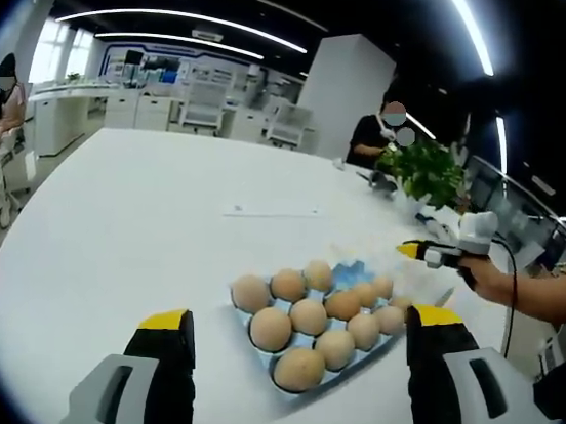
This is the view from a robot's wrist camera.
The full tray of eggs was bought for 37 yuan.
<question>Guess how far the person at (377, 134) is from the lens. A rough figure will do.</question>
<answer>around 142cm</answer>
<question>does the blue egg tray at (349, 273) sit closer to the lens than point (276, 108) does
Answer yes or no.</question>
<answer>yes</answer>
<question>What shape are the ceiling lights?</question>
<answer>Long, thin strips</answer>
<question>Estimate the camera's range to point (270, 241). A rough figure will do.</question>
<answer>around 38cm</answer>
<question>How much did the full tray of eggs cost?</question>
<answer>37 yuan</answer>
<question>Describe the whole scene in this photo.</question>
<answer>A tray of tan eggs sits on a large white table, with black and grey gripper fingers with yellow tips at the bottom of the view. A person in dark clothing and a leafy green plant are farther back, and an arm with a yellow-tipped device reaches in from the right. Behind them is a bright room with white desks, chairs and strip lights on a dark ceiling.</answer>
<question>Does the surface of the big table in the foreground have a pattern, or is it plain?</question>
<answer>The tabletop is plain white with no printed pattern.</answer>
